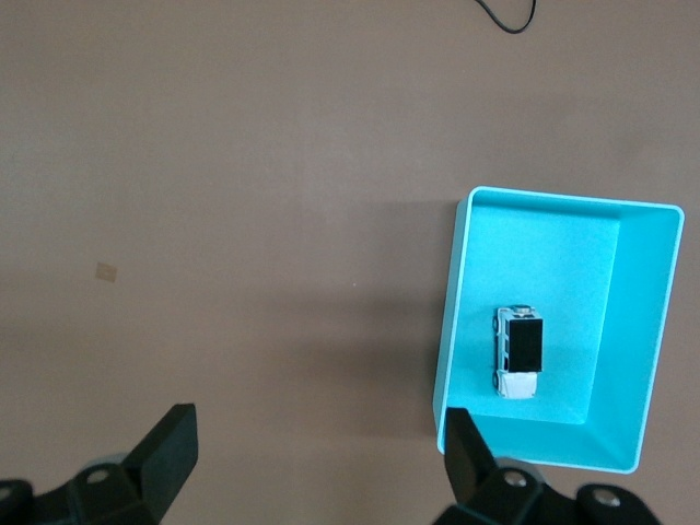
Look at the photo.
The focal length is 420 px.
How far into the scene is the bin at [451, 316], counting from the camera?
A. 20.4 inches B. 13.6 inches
A.
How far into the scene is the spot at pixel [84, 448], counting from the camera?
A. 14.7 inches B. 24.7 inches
B.
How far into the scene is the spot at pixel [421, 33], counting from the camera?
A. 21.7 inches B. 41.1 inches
A.
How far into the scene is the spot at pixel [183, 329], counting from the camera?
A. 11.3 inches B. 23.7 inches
B.
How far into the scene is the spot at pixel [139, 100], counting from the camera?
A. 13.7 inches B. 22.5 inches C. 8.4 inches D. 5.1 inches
B.
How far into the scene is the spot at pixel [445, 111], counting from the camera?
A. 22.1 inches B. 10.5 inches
A.
